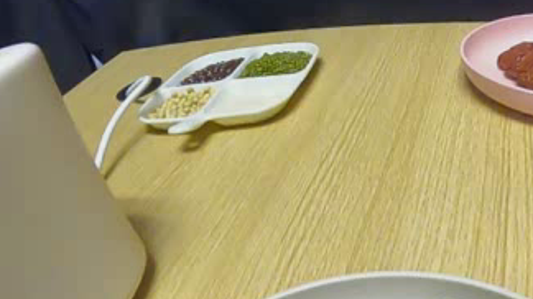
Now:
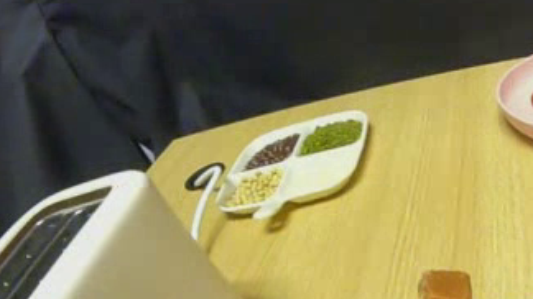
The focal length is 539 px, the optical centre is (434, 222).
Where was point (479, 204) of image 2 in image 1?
[413, 155]
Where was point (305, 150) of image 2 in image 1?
[244, 73]
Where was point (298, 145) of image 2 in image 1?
[240, 68]
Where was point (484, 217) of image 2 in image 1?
[416, 170]
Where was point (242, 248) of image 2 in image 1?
[151, 164]
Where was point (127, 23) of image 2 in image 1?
out of view
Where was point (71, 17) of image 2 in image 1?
out of view
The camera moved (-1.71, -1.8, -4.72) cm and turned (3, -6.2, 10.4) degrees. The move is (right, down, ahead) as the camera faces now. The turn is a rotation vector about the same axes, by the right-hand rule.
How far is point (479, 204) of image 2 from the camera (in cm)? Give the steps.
In image 1: (413, 155)
Lens distortion: too large to triangulate
Estimated depth: about 42.7 cm
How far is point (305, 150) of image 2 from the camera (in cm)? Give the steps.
In image 1: (244, 73)
Lens distortion: too large to triangulate
Estimated depth: about 54.4 cm
